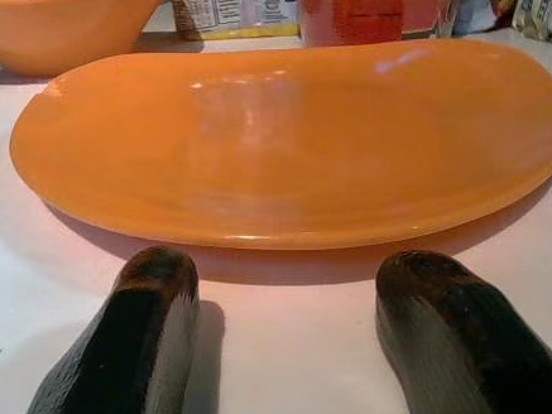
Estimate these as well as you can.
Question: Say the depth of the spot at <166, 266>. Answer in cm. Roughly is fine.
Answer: 10 centimetres or so.

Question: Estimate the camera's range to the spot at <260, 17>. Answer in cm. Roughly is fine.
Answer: Looks like 44 centimetres.

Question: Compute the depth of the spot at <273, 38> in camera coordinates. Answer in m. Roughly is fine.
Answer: About 0.44 metres.

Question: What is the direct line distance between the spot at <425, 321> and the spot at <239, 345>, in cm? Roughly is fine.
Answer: About 4 centimetres apart.

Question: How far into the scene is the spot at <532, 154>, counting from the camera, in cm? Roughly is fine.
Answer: Close to 16 centimetres.

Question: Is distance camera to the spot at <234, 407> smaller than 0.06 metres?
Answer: No.

